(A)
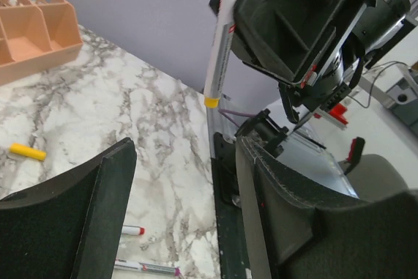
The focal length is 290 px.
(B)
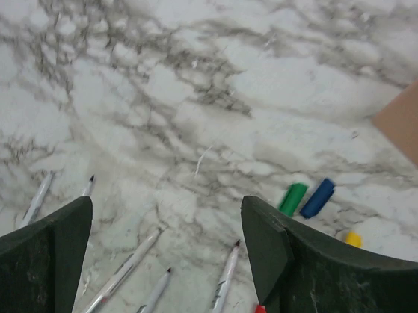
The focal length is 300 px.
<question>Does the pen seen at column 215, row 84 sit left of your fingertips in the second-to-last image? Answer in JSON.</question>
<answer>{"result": false}</answer>
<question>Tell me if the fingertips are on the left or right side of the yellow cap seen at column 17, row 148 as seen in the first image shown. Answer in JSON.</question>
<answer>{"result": "right"}</answer>
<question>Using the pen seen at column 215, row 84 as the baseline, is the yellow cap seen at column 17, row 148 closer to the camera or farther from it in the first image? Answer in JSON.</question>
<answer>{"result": "farther"}</answer>
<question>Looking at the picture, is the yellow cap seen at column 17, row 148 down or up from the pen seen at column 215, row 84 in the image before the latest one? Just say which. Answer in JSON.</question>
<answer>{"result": "down"}</answer>
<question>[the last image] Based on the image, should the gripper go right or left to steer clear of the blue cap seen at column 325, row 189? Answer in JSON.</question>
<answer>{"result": "left"}</answer>
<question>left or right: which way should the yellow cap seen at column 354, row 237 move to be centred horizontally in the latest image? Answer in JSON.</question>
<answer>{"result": "left"}</answer>
